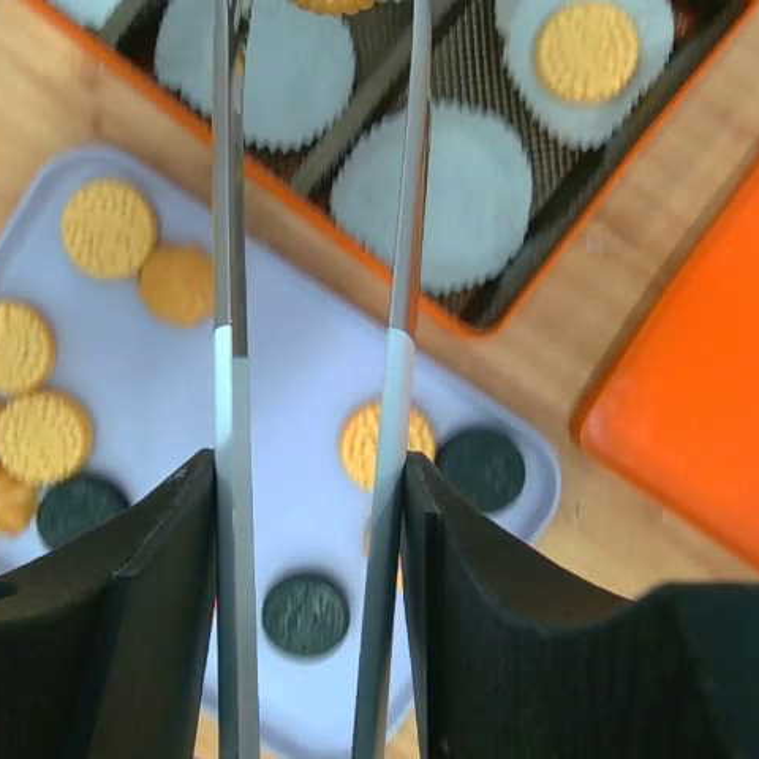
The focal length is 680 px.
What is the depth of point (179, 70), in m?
0.307
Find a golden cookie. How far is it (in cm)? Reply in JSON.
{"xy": [111, 225], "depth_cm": 33.1}
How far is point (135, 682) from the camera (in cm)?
7.5
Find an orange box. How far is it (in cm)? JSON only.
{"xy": [138, 78], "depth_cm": 28.9}
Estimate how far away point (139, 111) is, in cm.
33.8
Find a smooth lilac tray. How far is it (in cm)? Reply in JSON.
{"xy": [135, 364], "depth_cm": 34.9}
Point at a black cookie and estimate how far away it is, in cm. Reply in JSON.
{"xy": [478, 459], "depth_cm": 34.4}
